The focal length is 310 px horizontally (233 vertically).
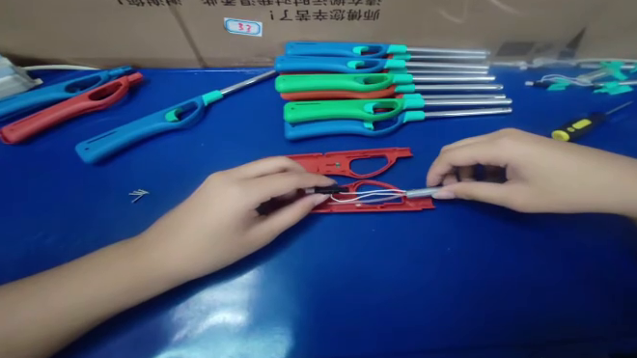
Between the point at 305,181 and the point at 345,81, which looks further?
the point at 345,81

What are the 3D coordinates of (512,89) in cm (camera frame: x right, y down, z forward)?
(25.1, -14.8, 36.1)

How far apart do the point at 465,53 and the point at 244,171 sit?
0.363 metres

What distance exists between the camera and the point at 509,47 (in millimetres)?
367

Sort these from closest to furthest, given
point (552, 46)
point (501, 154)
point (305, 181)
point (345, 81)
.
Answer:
point (501, 154) < point (305, 181) < point (345, 81) < point (552, 46)

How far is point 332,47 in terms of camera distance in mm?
348

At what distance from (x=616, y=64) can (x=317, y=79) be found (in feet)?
1.421

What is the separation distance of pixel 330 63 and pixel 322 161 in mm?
153

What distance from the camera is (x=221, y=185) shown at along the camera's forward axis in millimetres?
224

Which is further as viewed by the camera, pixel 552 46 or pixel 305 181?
pixel 552 46

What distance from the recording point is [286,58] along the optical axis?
1.070 ft

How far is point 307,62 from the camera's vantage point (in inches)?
12.90

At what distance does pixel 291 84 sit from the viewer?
11.81 inches

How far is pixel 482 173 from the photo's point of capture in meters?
0.277

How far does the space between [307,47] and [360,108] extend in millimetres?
131

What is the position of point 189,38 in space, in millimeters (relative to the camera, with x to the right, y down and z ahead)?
(-161, -227, 352)

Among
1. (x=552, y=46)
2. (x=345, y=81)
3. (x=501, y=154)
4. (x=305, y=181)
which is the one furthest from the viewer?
(x=552, y=46)

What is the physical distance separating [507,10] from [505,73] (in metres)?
0.111

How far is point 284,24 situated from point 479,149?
289 millimetres

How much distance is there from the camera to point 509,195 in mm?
219

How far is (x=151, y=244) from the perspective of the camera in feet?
0.760

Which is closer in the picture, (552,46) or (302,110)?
(302,110)

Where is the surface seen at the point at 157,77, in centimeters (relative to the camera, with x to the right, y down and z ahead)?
(-21.6, -17.7, 39.8)
